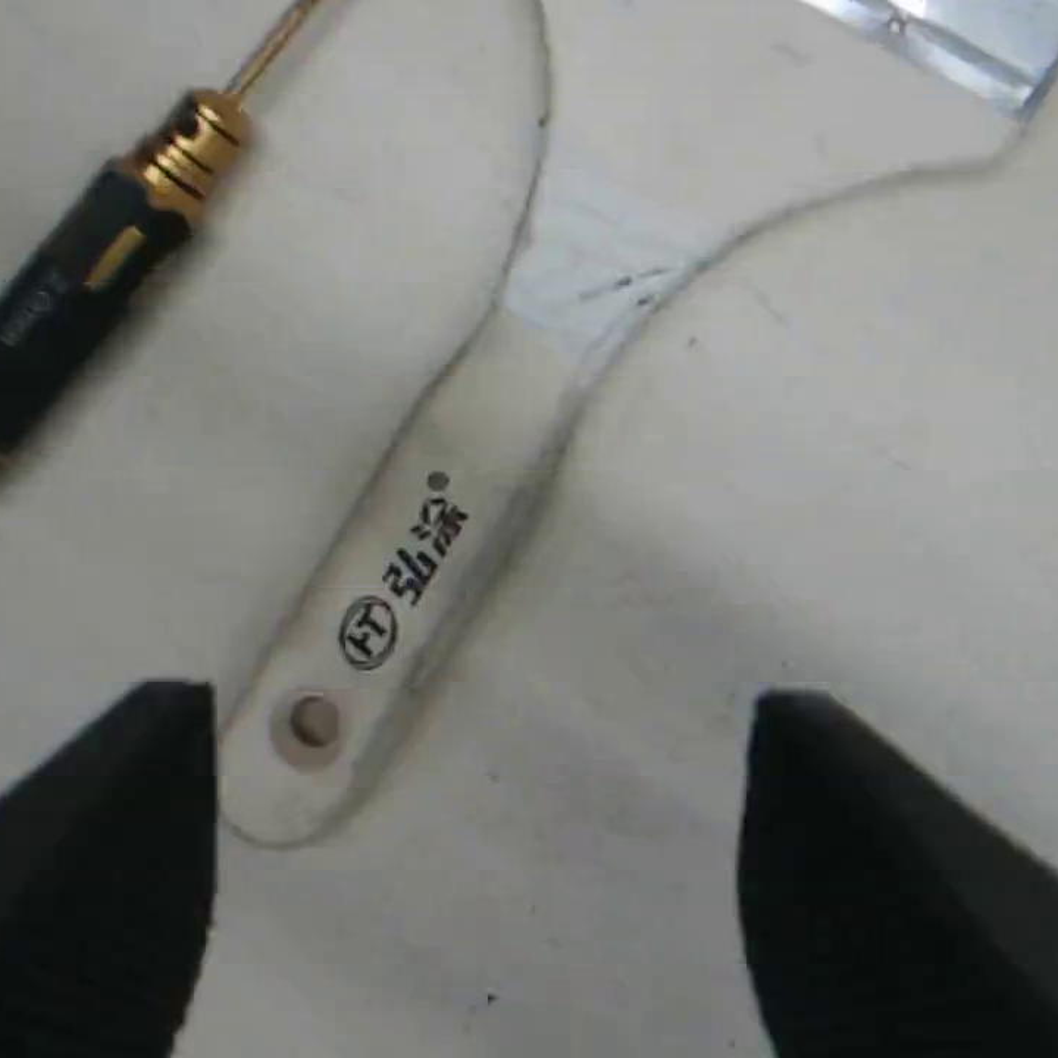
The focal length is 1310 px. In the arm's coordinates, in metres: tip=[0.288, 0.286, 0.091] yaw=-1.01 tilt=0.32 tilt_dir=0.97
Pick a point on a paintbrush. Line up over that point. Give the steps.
Paintbrush: at (409, 573)
Where the gripper would land: (550, 601)
Gap right in the picture ~ -0.024 m
Gap up in the picture ~ 0.005 m
Picture right, in the arm's axes = (cos(yaw), sin(yaw)) = (cos(-1.01), sin(-1.01)) = (0.532, -0.847)
Picture up, in the arm's axes = (-sin(yaw), cos(yaw)) = (0.847, 0.532)
Move = gap right * picture right + gap up * picture up = -0.024 * (0.532, -0.847) + 0.005 * (0.847, 0.532) = (-0.009, 0.023) m
New position = tip + move = (0.288, 0.286) + (-0.009, 0.023) = (0.279, 0.309) m
Distance to move = sqrt((-0.009)**2 + 0.023**2) = 0.025 m
Lined up before the move (within 0.02 m)? 0.025 >= 0.02, so no
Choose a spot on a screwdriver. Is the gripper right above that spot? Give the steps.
Screwdriver: at (27, 324)
Where the gripper would land: (550, 601)
Gap right in the picture ~ -0.090 m
Gap up in the picture ~ 0.046 m
Picture right, in the arm's axes = (cos(yaw), sin(yaw)) = (cos(-1.01), sin(-1.01)) = (0.532, -0.847)
Picture up, in the arm's axes = (-sin(yaw), cos(yaw)) = (0.847, 0.532)
Move = gap right * picture right + gap up * picture up = -0.090 * (0.532, -0.847) + 0.046 * (0.847, 0.532) = (-0.009, 0.101) m
New position = tip + move = (0.288, 0.286) + (-0.009, 0.101) = (0.279, 0.387) m
Distance to move = sqrt((-0.009)**2 + 0.101**2) = 0.101 m
Lined up (within 0.02 m)? 0.101 >= 0.02, so no
